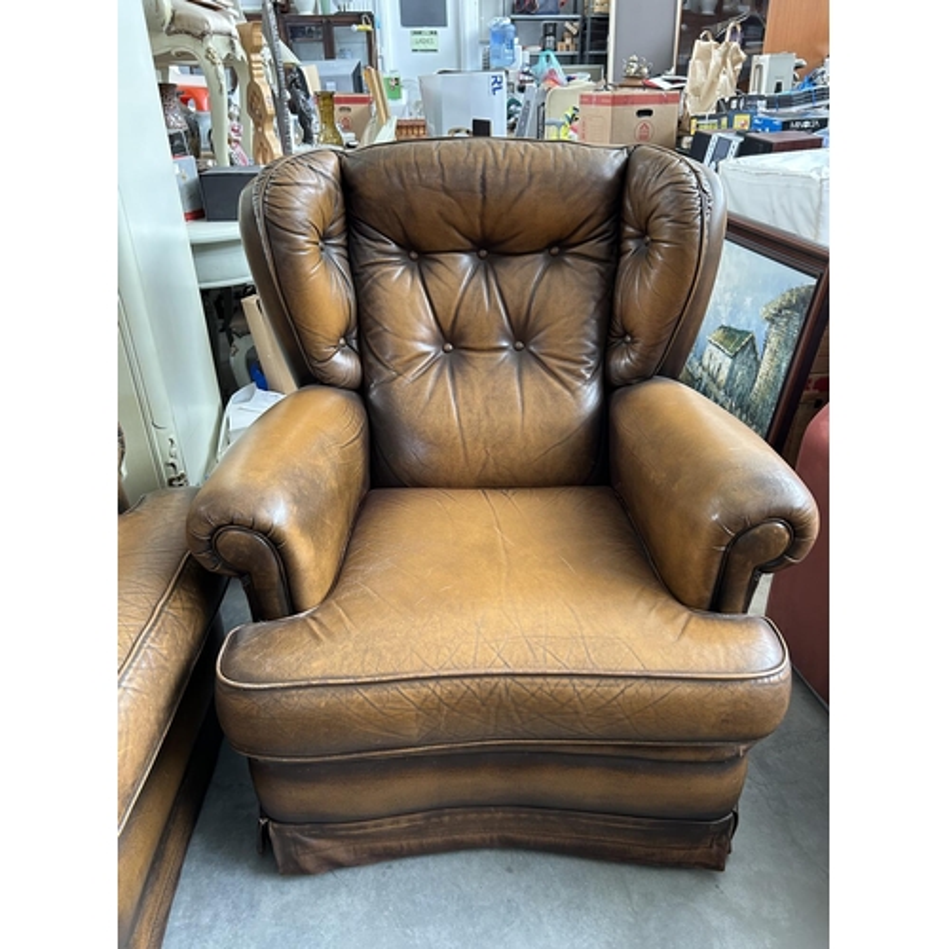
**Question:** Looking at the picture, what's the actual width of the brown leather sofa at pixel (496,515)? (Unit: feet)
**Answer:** 3.0 feet

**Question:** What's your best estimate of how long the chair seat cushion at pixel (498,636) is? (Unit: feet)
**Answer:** 2.1 feet

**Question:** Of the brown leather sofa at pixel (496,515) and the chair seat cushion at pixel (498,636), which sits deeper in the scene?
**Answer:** The brown leather sofa

